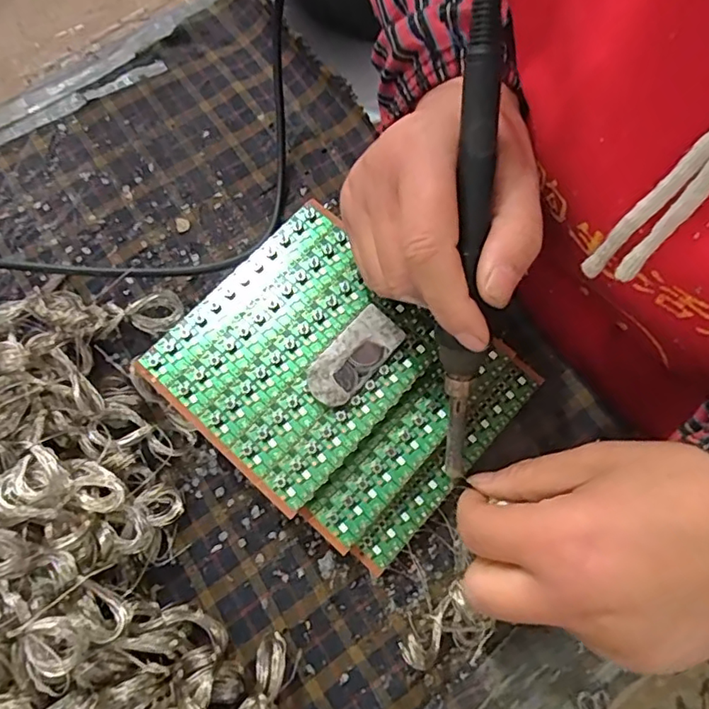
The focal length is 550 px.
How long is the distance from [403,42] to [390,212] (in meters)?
0.10

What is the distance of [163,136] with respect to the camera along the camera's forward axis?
0.33m

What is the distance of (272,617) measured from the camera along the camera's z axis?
10.09 inches

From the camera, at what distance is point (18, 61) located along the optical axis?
34.8 centimetres

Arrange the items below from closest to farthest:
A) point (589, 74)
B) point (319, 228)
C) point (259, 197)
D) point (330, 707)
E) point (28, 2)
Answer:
point (589, 74)
point (330, 707)
point (319, 228)
point (259, 197)
point (28, 2)

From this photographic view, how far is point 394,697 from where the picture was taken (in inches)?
9.69

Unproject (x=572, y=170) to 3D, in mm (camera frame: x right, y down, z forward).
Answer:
(84, -70, 212)

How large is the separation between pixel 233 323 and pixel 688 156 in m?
0.20

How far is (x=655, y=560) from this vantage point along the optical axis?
0.597 feet

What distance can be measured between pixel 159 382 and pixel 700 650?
0.795 ft

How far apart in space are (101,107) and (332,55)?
0.45 m

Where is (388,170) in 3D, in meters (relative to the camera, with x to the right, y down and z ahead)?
(0.013, -0.072, 0.215)

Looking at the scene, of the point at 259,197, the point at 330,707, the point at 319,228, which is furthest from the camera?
the point at 259,197

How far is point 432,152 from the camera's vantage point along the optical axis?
200mm

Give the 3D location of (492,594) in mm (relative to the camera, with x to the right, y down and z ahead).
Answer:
(54, 94, 215)

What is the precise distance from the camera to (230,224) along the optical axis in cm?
31.6

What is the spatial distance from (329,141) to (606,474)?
24.1 centimetres

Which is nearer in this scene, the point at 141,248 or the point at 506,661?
the point at 506,661

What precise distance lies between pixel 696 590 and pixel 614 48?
17.6cm

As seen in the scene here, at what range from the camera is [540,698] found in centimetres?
24.8

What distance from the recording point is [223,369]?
0.27 m

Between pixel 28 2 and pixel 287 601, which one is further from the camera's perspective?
pixel 28 2

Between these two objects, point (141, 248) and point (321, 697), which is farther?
point (141, 248)
